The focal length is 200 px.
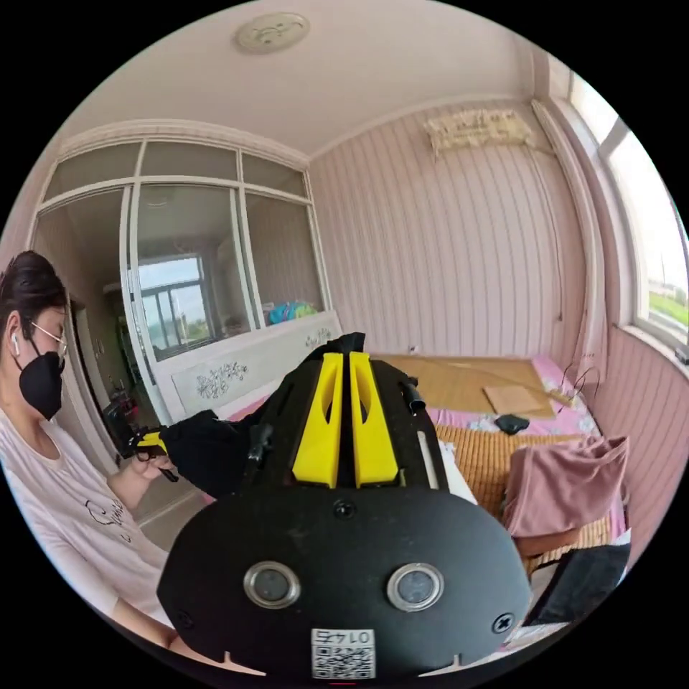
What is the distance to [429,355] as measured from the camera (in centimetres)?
184.0

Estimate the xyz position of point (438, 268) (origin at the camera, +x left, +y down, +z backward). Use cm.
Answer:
(-78.9, -70.6, -152.1)

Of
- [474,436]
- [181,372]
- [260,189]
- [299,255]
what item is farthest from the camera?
[299,255]

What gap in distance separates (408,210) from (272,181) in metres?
1.40

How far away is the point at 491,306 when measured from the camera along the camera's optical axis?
53.79 inches

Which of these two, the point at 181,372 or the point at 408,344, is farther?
the point at 408,344

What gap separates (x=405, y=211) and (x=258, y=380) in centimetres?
192.2

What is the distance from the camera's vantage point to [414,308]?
1.78m

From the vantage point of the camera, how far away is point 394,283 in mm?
1802

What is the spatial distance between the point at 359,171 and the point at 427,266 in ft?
3.91

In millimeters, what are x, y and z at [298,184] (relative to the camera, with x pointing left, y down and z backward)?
(544, -1914, -1800)

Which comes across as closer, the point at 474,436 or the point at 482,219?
the point at 474,436

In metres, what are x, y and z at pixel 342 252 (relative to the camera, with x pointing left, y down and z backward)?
(0.039, -1.040, -1.987)

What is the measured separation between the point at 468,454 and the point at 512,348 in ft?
3.91

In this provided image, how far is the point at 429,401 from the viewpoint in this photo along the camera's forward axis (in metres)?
1.15

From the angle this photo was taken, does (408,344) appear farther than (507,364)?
Yes

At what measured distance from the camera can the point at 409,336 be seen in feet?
6.25

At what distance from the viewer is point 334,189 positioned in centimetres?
174.1

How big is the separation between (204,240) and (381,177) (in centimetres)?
164.6

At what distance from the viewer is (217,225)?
1259 millimetres

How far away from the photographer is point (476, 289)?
1.40 m

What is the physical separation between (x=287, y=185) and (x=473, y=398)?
2.60m

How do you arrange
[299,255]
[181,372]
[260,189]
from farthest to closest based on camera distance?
[299,255]
[260,189]
[181,372]
